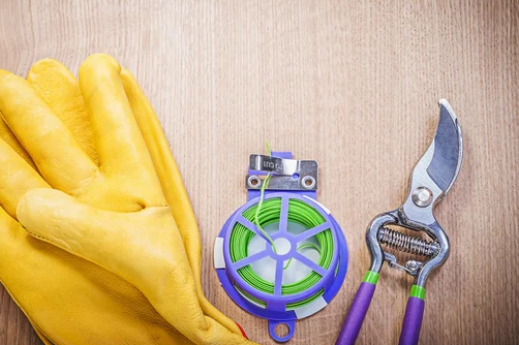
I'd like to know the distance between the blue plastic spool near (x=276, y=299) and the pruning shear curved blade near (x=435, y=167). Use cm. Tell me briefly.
Looks like 13.2 cm.
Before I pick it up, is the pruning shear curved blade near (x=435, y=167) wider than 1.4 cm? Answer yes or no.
yes
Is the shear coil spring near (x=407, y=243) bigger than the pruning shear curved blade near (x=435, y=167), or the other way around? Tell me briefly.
The pruning shear curved blade, by longest dimension.
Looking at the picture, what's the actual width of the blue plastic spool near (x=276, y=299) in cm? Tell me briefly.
Somewhere near 8.5 cm.
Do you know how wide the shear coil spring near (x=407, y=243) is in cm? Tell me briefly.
The shear coil spring near (x=407, y=243): about 1.0 cm.
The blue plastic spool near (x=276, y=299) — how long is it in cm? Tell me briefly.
12.2 cm.
